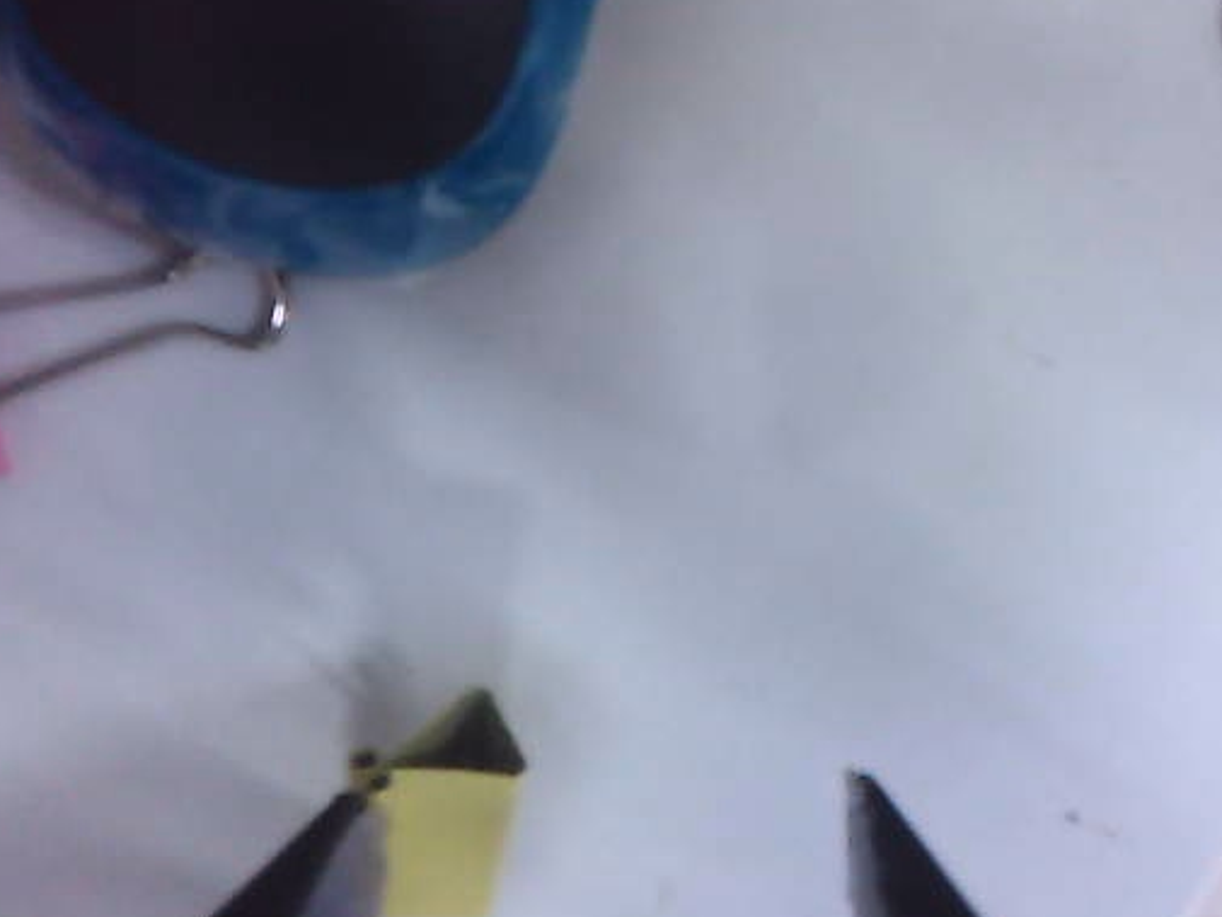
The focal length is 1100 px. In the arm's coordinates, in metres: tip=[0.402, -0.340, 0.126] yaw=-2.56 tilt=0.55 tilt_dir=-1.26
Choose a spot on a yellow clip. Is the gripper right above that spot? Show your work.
Yellow clip: pixel (446, 821)
Going straight down, the gripper lands at: (587, 693)
Error right in the image ≈ -0.015 m
Error up in the image ≈ -0.006 m
Image right, in the arm's axes = (cos(yaw), sin(yaw)) = (cos(-2.56), sin(-2.56)) = (-0.836, -0.549)
Image up, in the arm's axes = (-sin(yaw), cos(yaw)) = (0.549, -0.836)
Move = error right · image right + error up · image up = -0.015 · (-0.836, -0.549) + (-0.006) · (0.549, -0.836) = (0.009, 0.013) m
New position = tip + move = (0.402, -0.340) + (0.009, 0.013) = (0.411, -0.327) m
Length of the move = √(0.009² + 0.013²) = 0.016 m
Lined up (within 0.02 m)? 0.016 < 0.02, so yes
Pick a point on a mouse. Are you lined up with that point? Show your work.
Mouse: pixel (286, 10)
Going straight down, the gripper lands at: (587, 693)
Error right in the image ≈ -0.029 m
Error up in the image ≈ 0.068 m
Image right, in the arm's axes = (cos(yaw), sin(yaw)) = (cos(-2.56), sin(-2.56)) = (-0.836, -0.549)
Image up, in the arm's axes = (-sin(yaw), cos(yaw)) = (0.549, -0.836)
Move = error right · image right + error up · image up = -0.029 · (-0.836, -0.549) + 0.068 · (0.549, -0.836) = (0.062, -0.041) m
New position = tip + move = (0.402, -0.340) + (0.062, -0.041) = (0.464, -0.381) m
Length of the move = √(0.062² + (-0.041)²) = 0.074 m
Lined up (within 0.02 m)? 0.074 ≥ 0.02, so no
